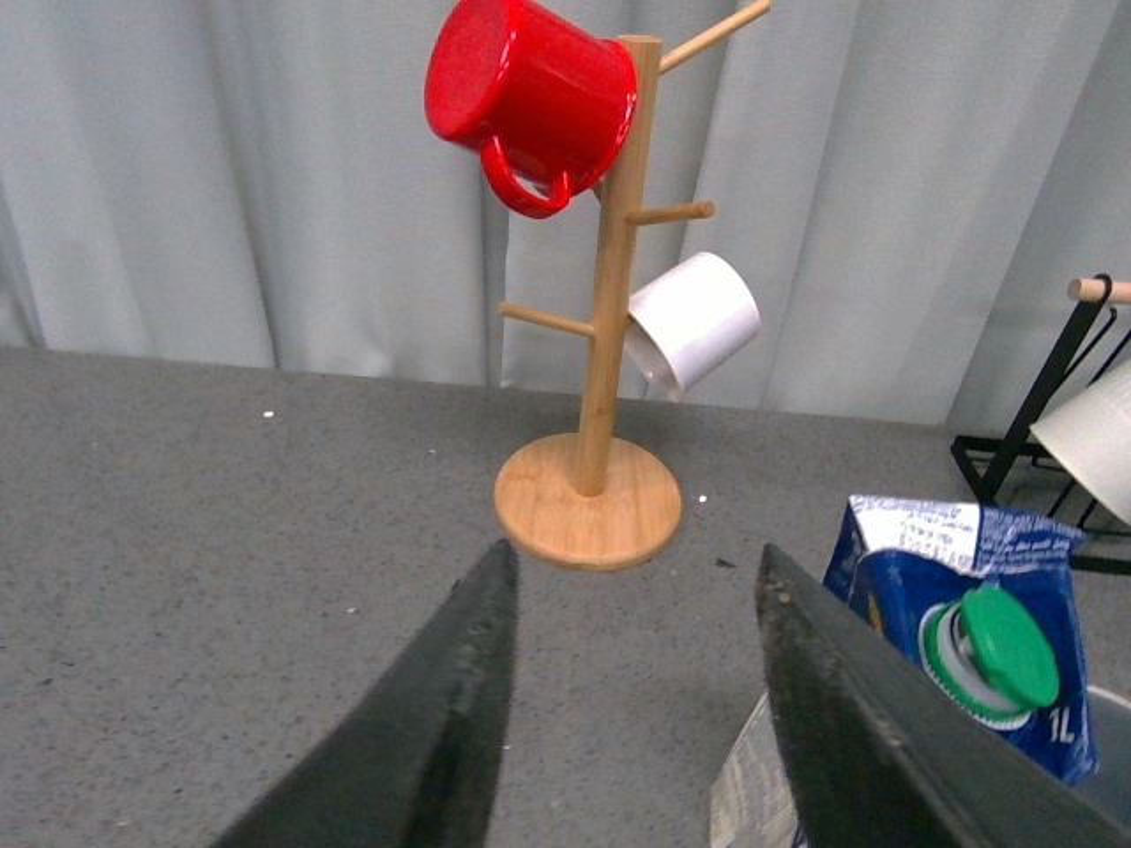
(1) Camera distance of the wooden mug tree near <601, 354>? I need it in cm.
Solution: 41.2 centimeters.
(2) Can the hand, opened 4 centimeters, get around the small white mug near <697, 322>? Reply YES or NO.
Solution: NO.
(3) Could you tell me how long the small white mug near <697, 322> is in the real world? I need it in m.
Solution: 0.088 meters.
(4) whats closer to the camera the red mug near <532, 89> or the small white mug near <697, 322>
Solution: The red mug.
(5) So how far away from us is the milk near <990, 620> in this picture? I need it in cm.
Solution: 17.0 centimeters.
